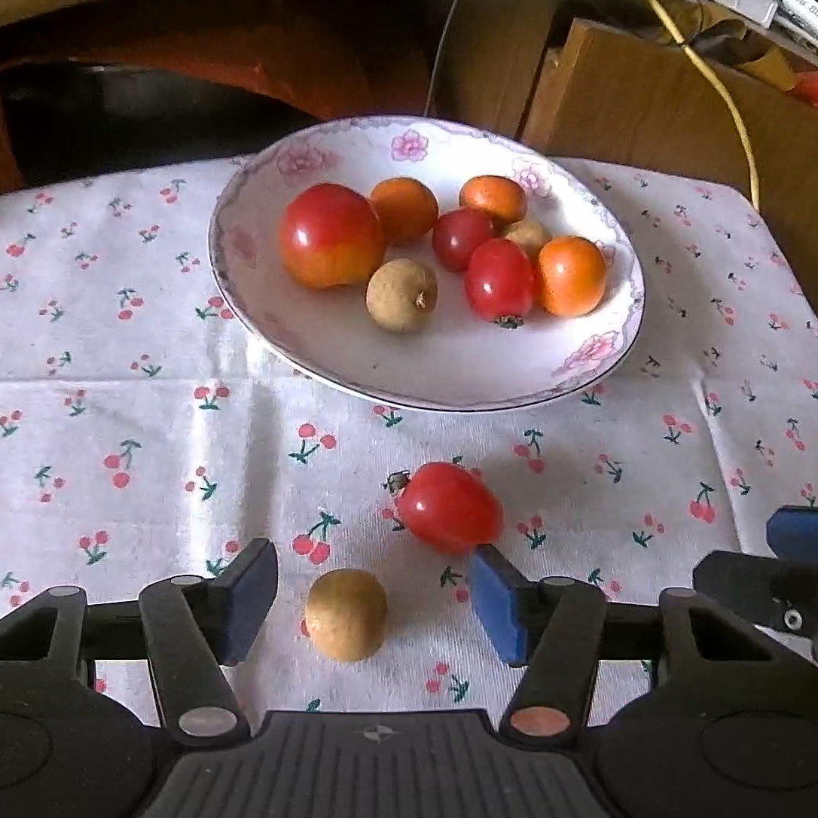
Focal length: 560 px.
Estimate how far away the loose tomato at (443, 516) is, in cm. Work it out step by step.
Real span ≈ 2.6 cm
Opposite edges: (420, 540), (480, 480)
Span in pixels = √((480 − 420)² + (540 − 480)²) = 85 px
Distance = focal length × real span / span in pixels = 560 × 2.6 / 85 = 17.1 cm
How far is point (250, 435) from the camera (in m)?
0.194
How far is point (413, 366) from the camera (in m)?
0.206
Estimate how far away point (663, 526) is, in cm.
19.3
